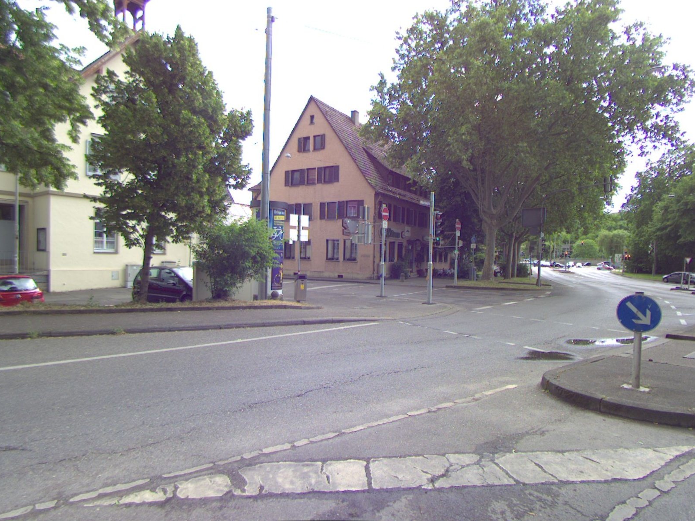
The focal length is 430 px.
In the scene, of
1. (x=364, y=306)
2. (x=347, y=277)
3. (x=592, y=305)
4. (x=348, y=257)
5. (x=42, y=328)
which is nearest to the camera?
(x=42, y=328)

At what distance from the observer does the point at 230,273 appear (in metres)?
11.8

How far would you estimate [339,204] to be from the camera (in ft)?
111

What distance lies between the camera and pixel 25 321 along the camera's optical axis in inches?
295

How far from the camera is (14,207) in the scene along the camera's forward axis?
69.8 feet

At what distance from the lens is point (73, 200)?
20429mm

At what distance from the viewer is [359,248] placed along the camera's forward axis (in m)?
33.1

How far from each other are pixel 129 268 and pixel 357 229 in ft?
40.9

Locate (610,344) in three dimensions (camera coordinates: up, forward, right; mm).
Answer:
(-1566, 8491, 5074)

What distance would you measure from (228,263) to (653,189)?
270ft

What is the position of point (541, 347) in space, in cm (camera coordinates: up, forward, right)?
(-154, 803, 355)

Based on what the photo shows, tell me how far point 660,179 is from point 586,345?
272ft

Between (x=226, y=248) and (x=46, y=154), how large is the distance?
5.94 m

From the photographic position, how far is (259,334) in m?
8.27

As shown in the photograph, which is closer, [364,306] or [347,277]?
[364,306]

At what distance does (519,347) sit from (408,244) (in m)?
31.7

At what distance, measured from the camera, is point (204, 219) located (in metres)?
11.4

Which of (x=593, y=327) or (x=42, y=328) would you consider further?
(x=593, y=327)

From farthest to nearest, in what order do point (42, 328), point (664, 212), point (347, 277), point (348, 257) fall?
point (664, 212)
point (348, 257)
point (347, 277)
point (42, 328)

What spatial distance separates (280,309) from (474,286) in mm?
17506

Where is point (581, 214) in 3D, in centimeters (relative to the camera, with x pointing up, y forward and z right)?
(455, 4502, 2389)

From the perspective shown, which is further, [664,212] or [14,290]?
[664,212]

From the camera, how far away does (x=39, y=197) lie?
66.6 feet
